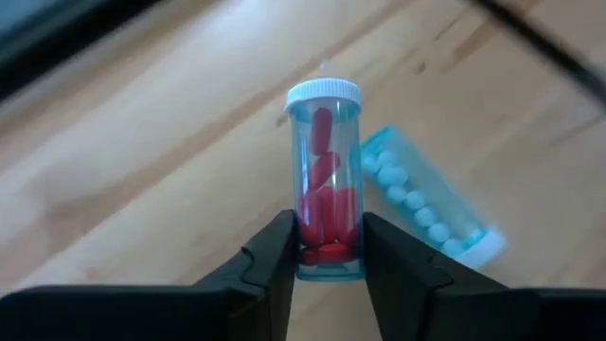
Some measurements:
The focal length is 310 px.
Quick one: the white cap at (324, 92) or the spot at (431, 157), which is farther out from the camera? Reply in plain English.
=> As for the spot at (431, 157) and the white cap at (324, 92), the farther away is the spot at (431, 157).
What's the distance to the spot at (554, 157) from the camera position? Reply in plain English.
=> The distance between the lens and the spot at (554, 157) is 13.2 centimeters.
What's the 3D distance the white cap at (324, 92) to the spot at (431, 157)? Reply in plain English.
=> Straight-line distance, the white cap at (324, 92) to the spot at (431, 157): 6.4 centimeters.
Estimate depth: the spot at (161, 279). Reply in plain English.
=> The depth of the spot at (161, 279) is 12.8 centimeters.
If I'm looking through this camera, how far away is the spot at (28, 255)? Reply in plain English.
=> The z-distance from the camera to the spot at (28, 255) is 13.4 centimeters.
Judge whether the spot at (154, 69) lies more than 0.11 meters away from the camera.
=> yes
